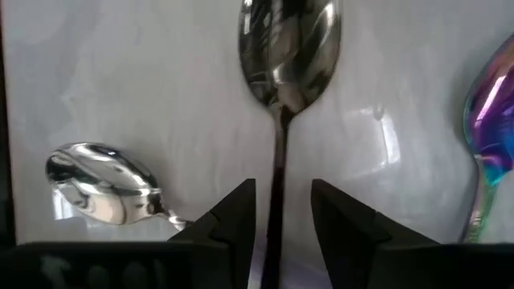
If image x increased to the left instead, would the x of the iridescent purple spoon @ (x=490, y=120) minus the x of the dark spoon @ (x=287, y=48) be negative or positive? negative
Listing the silver spoon @ (x=102, y=191) and the dark spoon @ (x=287, y=48) by position from left to right, someone accidentally reversed the order. Which ended up first, the dark spoon @ (x=287, y=48) or the silver spoon @ (x=102, y=191)? the dark spoon
Seen through the back of a slide of this image, which side holds the iridescent purple spoon @ (x=490, y=120), right or left? left
In a sideways sweep starting at the far right edge of the camera view, does the gripper line up with the silver spoon @ (x=102, y=191) before or after its current spot? after
